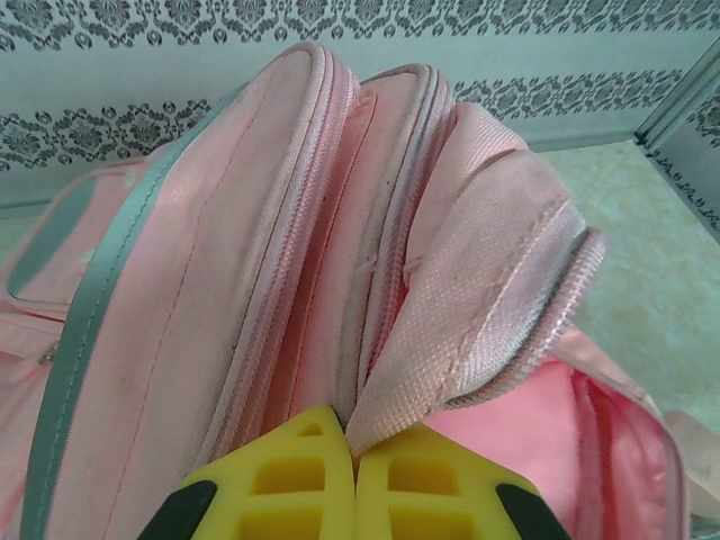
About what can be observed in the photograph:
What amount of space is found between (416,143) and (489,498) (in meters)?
0.068

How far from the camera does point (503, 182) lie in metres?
0.076

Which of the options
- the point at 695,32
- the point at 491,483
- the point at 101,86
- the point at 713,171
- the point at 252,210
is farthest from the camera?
the point at 713,171

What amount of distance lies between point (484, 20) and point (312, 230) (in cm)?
51.6

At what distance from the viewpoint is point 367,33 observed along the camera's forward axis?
18.55 inches

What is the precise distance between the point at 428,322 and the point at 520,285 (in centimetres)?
1.5

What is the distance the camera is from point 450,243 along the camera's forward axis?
7.2cm

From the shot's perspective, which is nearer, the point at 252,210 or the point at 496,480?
the point at 496,480

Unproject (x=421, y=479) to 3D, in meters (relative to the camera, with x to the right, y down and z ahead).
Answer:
(0.011, 0.034, 0.073)

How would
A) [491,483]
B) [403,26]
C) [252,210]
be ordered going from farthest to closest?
1. [403,26]
2. [252,210]
3. [491,483]

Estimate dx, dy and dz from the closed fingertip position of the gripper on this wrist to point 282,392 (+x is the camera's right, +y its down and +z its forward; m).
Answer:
(-0.016, -0.008, 0.003)

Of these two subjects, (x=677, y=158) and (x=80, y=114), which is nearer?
(x=80, y=114)

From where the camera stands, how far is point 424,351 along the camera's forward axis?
66 mm

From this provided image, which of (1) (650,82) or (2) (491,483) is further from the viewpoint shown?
(1) (650,82)

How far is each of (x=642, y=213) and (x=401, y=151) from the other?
0.704 metres

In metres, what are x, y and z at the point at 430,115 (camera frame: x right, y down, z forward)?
(0.017, -0.034, 0.096)

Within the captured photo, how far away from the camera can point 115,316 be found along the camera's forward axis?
0.099m

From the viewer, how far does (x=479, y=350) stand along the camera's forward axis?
0.064 metres

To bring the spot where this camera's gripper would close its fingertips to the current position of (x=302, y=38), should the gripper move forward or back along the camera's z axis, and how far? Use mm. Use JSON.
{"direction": "forward", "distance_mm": 360}

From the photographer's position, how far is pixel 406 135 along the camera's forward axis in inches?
3.72

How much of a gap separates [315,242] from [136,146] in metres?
0.481

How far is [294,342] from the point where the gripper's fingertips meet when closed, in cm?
2.4

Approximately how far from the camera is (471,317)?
6.5 cm

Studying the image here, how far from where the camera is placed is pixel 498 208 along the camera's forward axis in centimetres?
7.3

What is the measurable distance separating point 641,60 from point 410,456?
2.566 ft

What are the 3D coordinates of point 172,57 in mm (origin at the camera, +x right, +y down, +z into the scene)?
(-176, -211, 428)

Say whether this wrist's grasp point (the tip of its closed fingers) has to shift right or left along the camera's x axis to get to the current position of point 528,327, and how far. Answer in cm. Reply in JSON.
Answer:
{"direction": "right", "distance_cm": 2.6}
